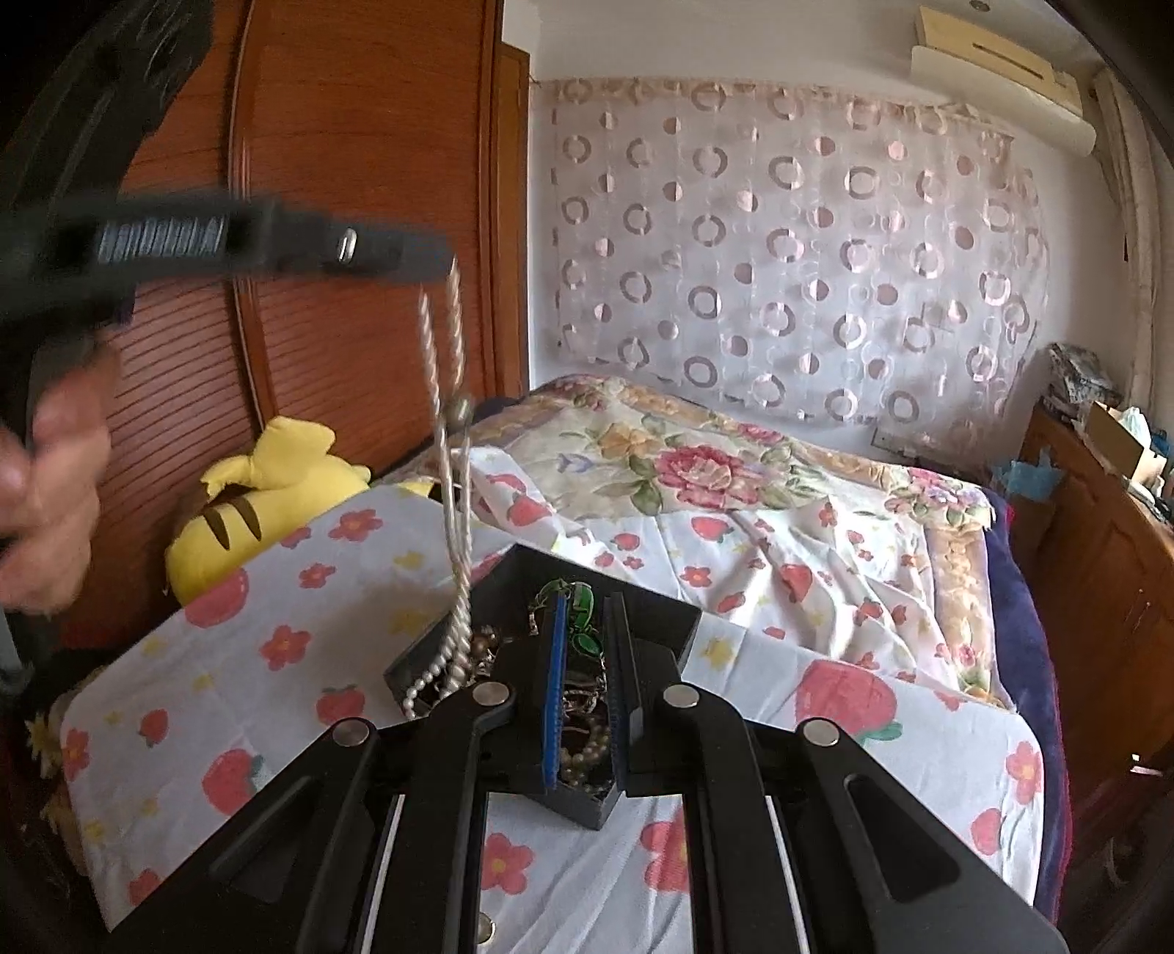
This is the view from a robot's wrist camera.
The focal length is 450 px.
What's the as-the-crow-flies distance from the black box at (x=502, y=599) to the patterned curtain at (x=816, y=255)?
1844 millimeters.

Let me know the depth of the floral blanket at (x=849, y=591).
665 millimeters.

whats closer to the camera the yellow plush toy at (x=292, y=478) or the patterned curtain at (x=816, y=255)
The yellow plush toy.

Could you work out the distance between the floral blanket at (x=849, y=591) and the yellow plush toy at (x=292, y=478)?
935 millimeters.

